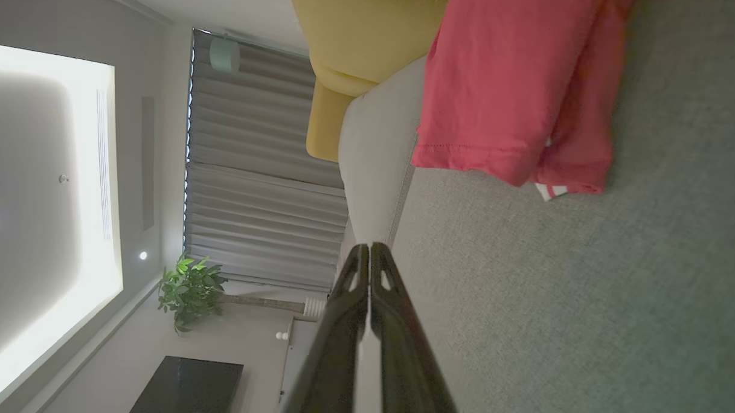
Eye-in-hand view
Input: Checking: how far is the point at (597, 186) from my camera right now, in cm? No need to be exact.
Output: 13 cm
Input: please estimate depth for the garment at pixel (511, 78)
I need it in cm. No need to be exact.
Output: 15 cm
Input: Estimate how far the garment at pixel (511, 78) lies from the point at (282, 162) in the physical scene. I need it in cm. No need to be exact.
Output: 377 cm
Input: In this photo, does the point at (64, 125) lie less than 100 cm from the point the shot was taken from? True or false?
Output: false
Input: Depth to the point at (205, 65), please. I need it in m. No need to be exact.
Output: 3.35 m
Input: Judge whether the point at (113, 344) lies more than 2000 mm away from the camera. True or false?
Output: true
